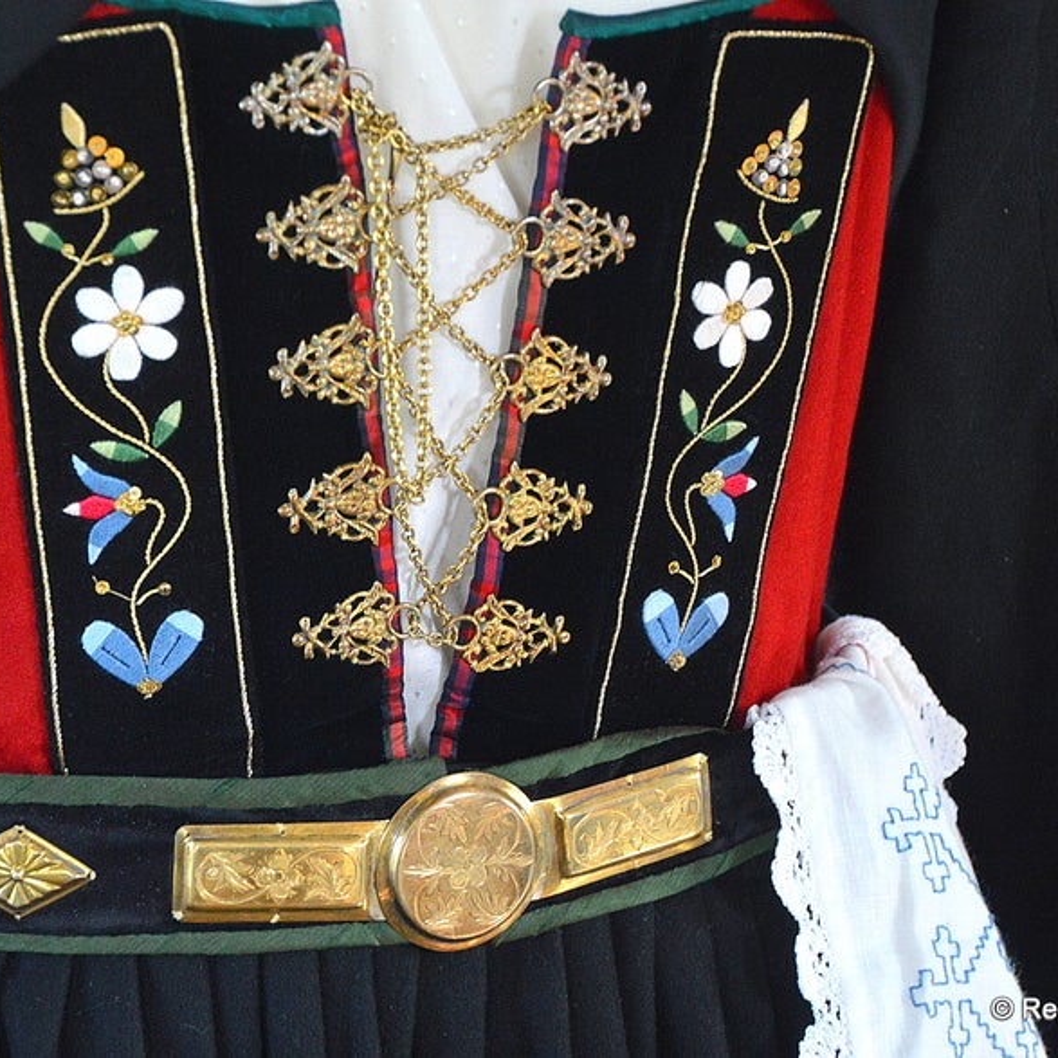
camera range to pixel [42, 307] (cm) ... 70.4
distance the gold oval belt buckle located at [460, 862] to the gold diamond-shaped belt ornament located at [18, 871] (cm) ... 13.1
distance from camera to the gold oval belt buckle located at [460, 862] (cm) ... 74.7
